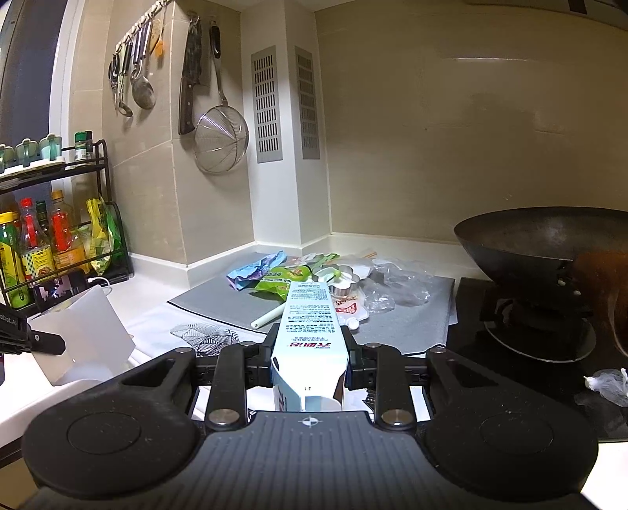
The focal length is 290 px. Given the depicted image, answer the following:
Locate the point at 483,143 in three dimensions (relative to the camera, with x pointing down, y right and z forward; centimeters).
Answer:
(-25.8, 35.1, 49.7)

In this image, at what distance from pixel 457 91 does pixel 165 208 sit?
0.681 m

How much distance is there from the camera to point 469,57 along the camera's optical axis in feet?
1.441

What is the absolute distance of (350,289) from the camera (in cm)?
44.2

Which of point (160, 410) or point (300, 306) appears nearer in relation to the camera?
point (160, 410)

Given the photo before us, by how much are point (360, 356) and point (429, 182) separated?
587mm

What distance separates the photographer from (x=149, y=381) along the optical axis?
0.226 feet

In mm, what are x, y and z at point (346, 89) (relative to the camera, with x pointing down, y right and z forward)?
(-426, 72, 602)

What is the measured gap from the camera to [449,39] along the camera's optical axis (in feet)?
1.455

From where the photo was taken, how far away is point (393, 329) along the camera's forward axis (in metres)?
0.382

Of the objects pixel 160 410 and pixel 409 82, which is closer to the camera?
pixel 160 410

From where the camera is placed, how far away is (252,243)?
0.709 meters

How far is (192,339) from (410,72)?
680 mm

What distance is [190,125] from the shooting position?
0.496 meters

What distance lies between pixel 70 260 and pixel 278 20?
2.576 ft

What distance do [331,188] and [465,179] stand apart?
1.086ft

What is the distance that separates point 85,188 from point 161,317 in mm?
619

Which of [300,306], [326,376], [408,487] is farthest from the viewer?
[300,306]

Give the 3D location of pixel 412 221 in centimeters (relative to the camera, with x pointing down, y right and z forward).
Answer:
(-10.2, 22.1, 63.9)

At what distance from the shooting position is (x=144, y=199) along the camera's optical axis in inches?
23.43

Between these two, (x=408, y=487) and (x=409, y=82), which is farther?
(x=409, y=82)

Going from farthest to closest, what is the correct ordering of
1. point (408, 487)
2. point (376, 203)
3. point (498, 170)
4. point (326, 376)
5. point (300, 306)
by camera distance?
1. point (376, 203)
2. point (498, 170)
3. point (300, 306)
4. point (326, 376)
5. point (408, 487)

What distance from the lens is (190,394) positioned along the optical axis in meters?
0.073
